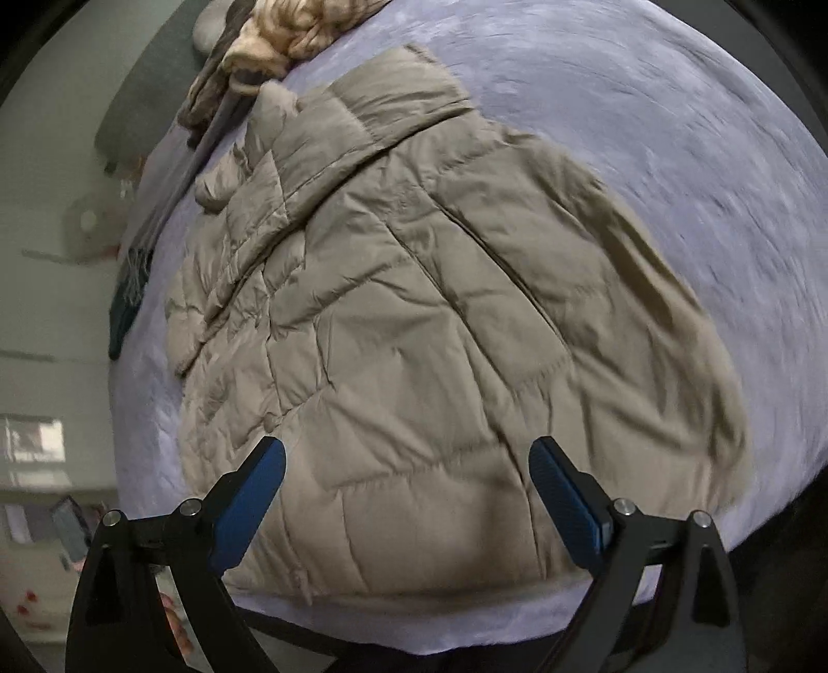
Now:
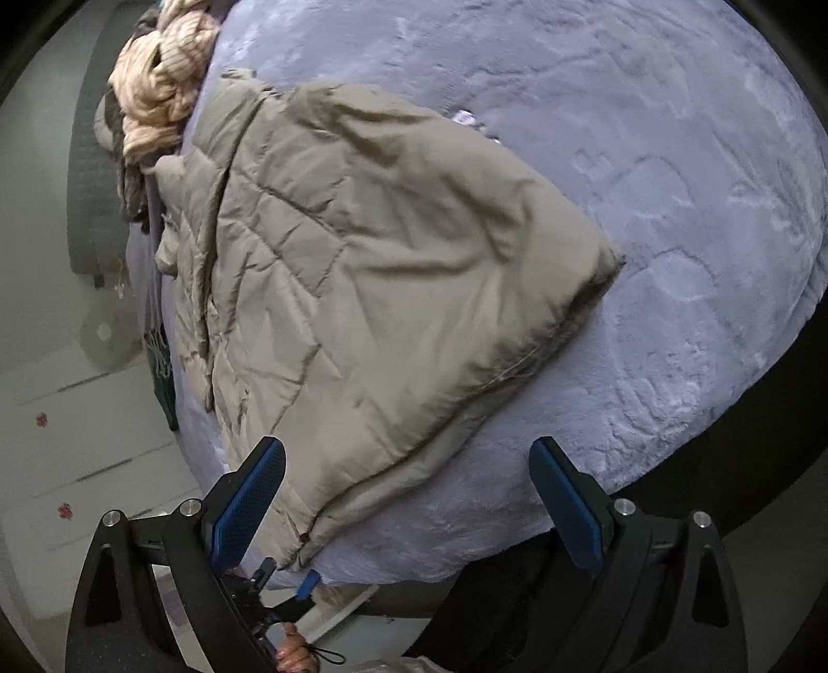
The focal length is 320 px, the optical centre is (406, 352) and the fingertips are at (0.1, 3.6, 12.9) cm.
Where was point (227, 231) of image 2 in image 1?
[351, 217]
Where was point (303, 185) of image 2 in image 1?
[533, 257]
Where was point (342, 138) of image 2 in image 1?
[599, 246]
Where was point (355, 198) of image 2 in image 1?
[609, 326]
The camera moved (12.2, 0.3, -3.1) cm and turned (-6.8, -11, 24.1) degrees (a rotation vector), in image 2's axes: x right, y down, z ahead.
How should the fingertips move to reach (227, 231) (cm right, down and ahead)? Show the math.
In image 1: (351, 217)
Lens distortion: too large to triangulate
Depth by eye: about 24.8 cm
Right of the camera: about -16.5 cm
Down from the camera: about -11.2 cm
From the fingertips = (right, down, depth) - fingertips = (-16.5, -11.2, 24.8) - (0.1, 3.6, 12.9) = (-16.6, -14.8, 11.9) cm
Would the fingertips close on that exact spot? no
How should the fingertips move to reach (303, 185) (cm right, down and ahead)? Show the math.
In image 1: (533, 257)
Lens distortion: too large to triangulate
Depth by eye: about 16.5 cm
Right of the camera: about -6.1 cm
Down from the camera: about -10.0 cm
From the fingertips = (right, down, depth) - fingertips = (-6.1, -10.0, 16.5) - (0.1, 3.6, 12.9) = (-6.2, -13.6, 3.6) cm
Would the fingertips close on that exact spot? no
